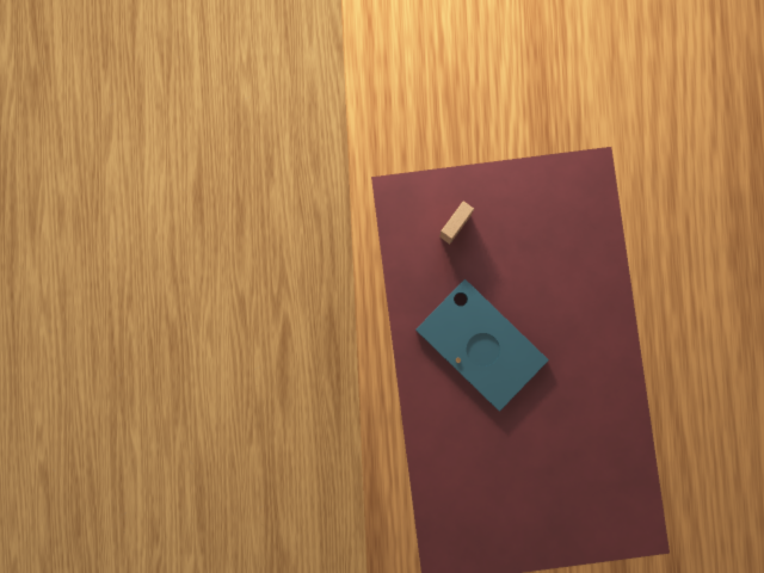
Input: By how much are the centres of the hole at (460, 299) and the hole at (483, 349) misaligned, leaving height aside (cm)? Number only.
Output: 6.8
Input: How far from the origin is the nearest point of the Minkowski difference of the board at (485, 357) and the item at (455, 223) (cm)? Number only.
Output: 4.8
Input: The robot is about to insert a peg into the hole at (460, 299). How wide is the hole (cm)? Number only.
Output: 1.7
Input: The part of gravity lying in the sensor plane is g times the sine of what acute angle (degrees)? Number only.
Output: 4
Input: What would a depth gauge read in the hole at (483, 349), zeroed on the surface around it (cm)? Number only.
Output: 0.5
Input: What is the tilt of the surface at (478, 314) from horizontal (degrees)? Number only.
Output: 0
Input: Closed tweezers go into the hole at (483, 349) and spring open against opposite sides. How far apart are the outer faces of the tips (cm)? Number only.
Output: 4.2
